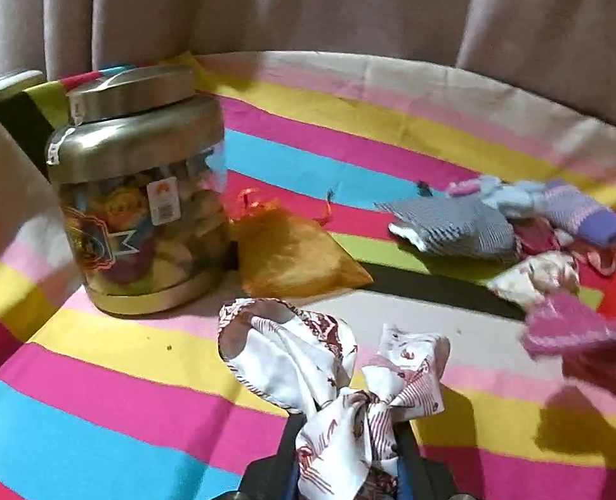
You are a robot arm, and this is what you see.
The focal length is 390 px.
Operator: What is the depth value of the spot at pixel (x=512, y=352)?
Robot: Depth: 10.0 in.
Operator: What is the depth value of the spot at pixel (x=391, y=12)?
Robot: Depth: 16.5 in.
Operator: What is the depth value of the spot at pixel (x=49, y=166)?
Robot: Depth: 8.8 in.
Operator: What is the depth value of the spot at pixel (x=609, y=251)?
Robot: Depth: 13.5 in.
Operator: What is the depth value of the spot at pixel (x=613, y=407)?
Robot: Depth: 8.0 in.
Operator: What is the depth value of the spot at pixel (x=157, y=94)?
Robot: Depth: 9.2 in.
